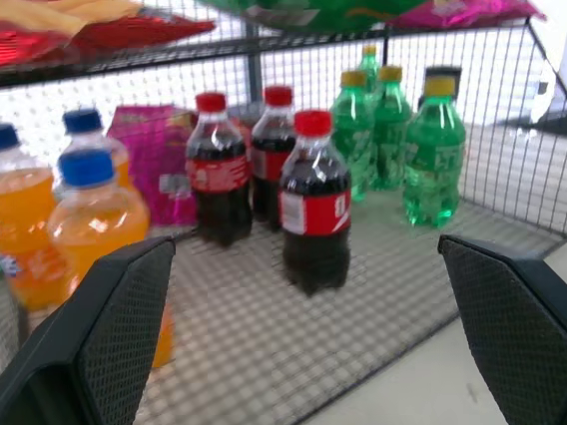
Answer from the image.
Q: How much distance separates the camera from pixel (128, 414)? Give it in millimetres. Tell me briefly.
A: The depth of pixel (128, 414) is 71 millimetres.
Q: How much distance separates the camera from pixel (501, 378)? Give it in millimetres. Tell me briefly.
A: The depth of pixel (501, 378) is 80 millimetres.
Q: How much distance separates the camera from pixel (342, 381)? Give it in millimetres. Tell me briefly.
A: The depth of pixel (342, 381) is 254 millimetres.
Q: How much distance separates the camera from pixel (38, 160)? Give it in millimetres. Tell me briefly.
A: The depth of pixel (38, 160) is 316 millimetres.
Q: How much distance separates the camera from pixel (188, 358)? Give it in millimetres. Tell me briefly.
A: The depth of pixel (188, 358) is 275 millimetres.
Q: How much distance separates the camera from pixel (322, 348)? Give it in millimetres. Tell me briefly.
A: The depth of pixel (322, 348) is 281 millimetres.
